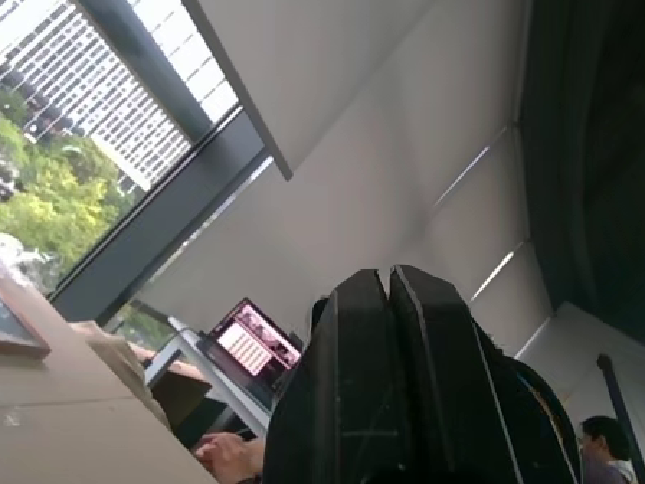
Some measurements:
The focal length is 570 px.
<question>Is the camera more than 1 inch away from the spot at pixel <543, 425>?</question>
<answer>yes</answer>
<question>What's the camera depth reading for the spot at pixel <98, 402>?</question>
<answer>24.8 inches</answer>
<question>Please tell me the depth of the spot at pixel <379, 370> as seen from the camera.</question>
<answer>2.6 inches</answer>
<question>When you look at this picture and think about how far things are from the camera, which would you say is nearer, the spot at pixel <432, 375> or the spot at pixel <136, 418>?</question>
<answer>the spot at pixel <432, 375></answer>
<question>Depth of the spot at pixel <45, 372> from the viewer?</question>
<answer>22.7 inches</answer>
